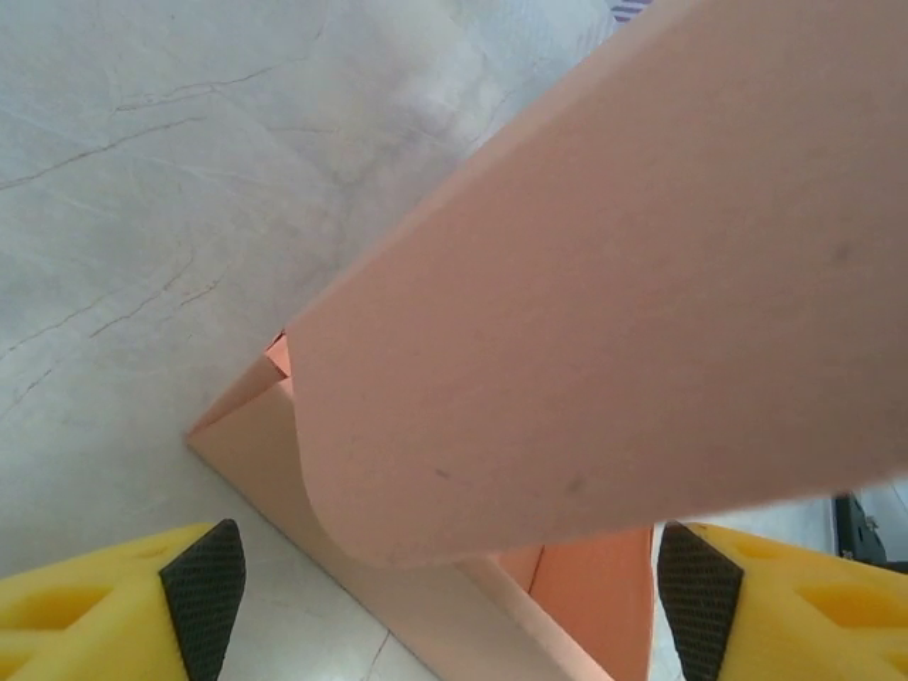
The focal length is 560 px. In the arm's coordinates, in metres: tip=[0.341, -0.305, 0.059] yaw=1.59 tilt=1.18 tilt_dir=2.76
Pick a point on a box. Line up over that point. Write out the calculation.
Box: at (493, 617)
Going straight down, the gripper lands at: (330, 580)
Gap right in the picture ≈ 0.018 m
Gap up in the picture ≈ -0.007 m
Picture right, in the arm's axes = (cos(yaw), sin(yaw)) = (cos(1.59), sin(1.59)) = (-0.019, 1.000)
Picture up, in the arm's axes = (-sin(yaw), cos(yaw)) = (-1.000, -0.019)
Move = gap right × picture right + gap up × picture up = 0.018 × (-0.019, 1.000) + (-0.007) × (-1.000, -0.019) = (0.007, 0.018) m
Goal = tip + move = (0.341, -0.305) + (0.007, 0.018) = (0.348, -0.287) m
Length of the move = √(0.007² + 0.018²) = 0.019 m
Lined up already (within 0.02 m)? 0.019 < 0.02, so yes
